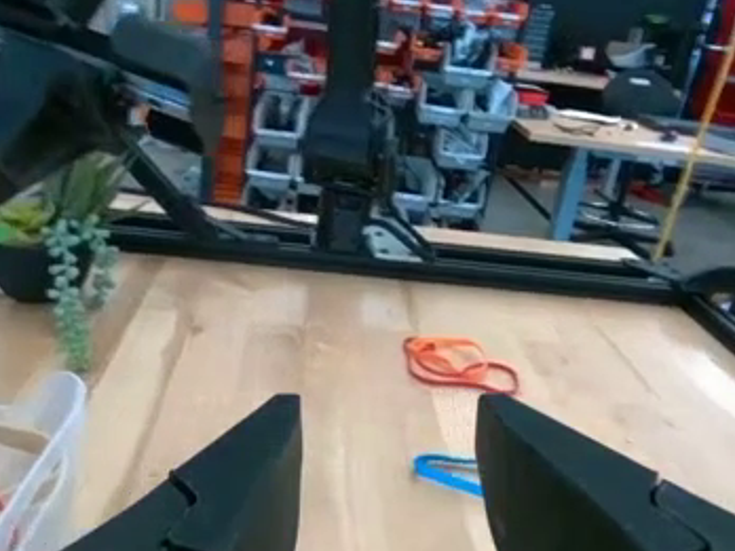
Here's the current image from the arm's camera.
(1) Which is the far one, the point at (x=573, y=184) or the point at (x=328, y=203)?
Solution: The point at (x=573, y=184)
(2) Depth to the point at (x=370, y=222), please.
Solution: Approx. 70.7 centimetres
(3) Checking: how far is the point at (x=590, y=191) from my camera right now?
Solution: Approx. 376.1 centimetres
(4) Quick sanity check: the point at (x=573, y=98) more than 200 centimetres out from the camera?
Solution: Yes
